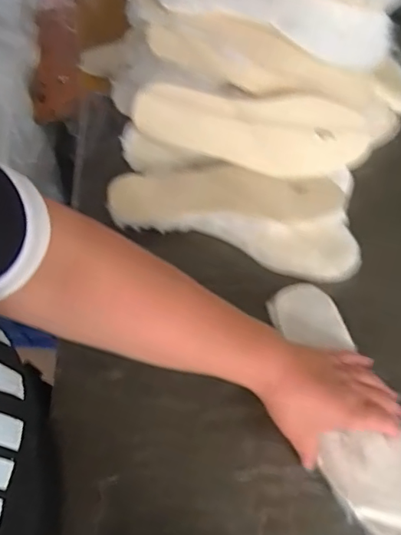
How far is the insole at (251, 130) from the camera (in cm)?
61.8
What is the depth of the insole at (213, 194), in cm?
62.3
